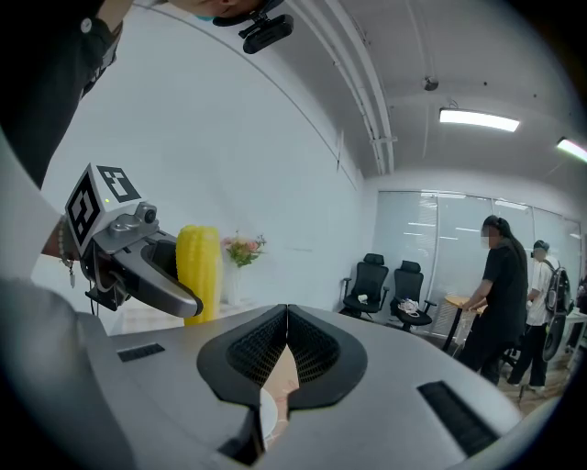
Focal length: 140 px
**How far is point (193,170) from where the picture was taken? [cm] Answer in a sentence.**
In camera coordinates, point (193,170) has a depth of 46.5cm.

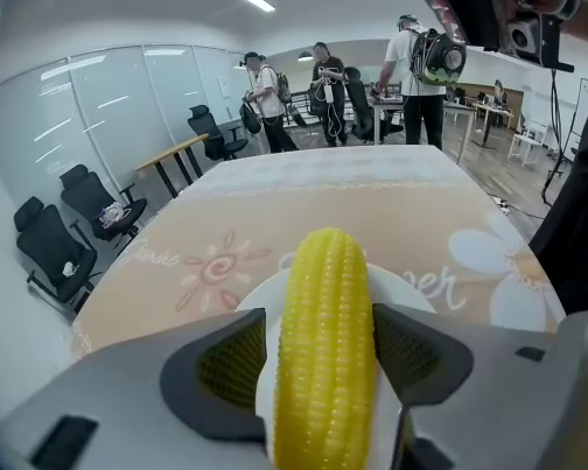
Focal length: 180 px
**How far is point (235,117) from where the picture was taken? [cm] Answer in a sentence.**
In camera coordinates, point (235,117) has a depth of 341.1cm.

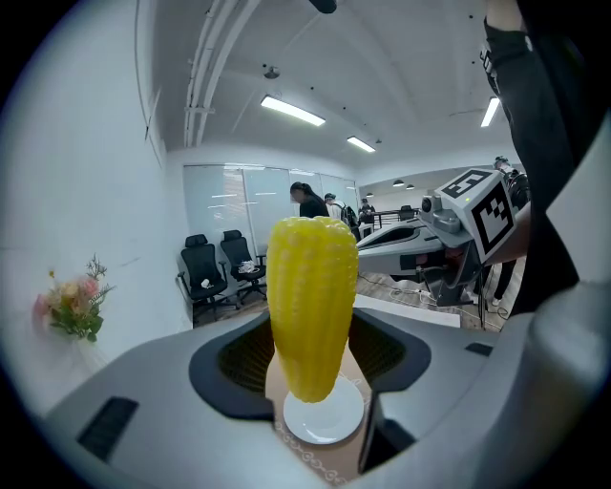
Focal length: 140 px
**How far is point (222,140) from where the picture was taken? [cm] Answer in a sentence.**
In camera coordinates, point (222,140) has a depth of 206.9cm.

